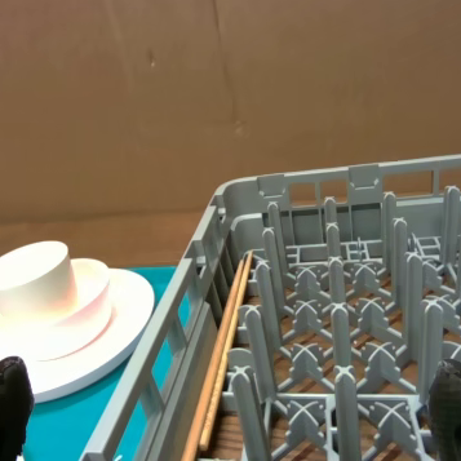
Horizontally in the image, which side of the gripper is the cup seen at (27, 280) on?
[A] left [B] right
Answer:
A
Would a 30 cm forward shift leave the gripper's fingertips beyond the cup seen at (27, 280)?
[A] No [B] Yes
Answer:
B
